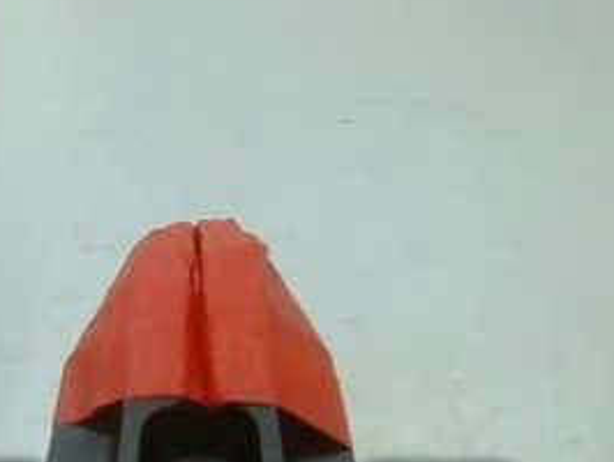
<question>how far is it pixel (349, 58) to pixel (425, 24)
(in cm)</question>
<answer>~6.1cm</answer>
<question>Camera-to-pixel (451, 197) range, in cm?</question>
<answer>~23.5cm</answer>
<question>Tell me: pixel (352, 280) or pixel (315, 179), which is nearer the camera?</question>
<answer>Pixel (352, 280)</answer>
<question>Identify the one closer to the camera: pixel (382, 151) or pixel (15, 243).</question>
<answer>Pixel (15, 243)</answer>
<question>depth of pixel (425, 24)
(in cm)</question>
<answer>~37.2cm</answer>
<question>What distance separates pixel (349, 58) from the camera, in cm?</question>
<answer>~33.2cm</answer>
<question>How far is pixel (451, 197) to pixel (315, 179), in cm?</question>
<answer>~4.5cm</answer>
